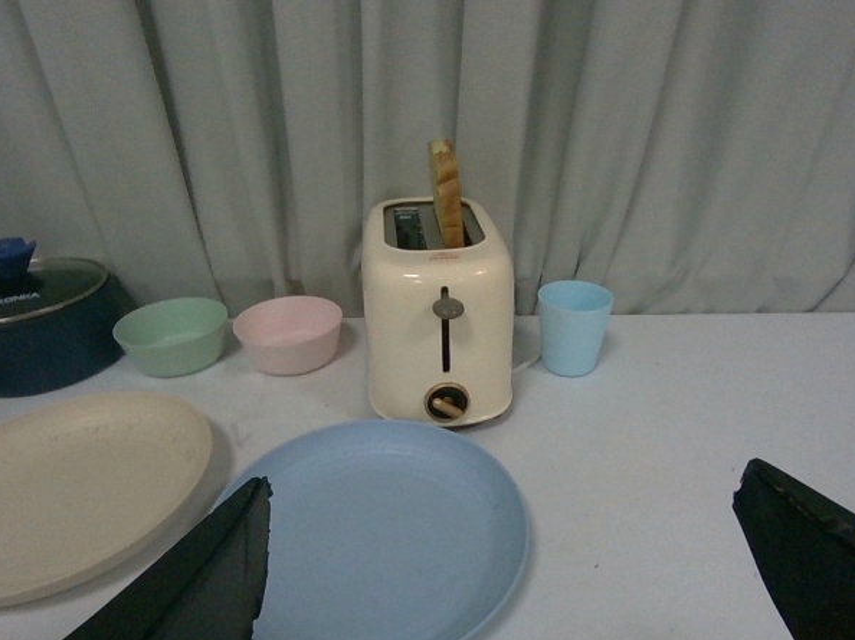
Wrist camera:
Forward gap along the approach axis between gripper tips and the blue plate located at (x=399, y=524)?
roughly 23.4 cm
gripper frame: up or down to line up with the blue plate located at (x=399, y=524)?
down
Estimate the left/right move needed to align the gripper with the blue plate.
3.5 cm left
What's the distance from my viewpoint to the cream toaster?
roughly 45.3 cm
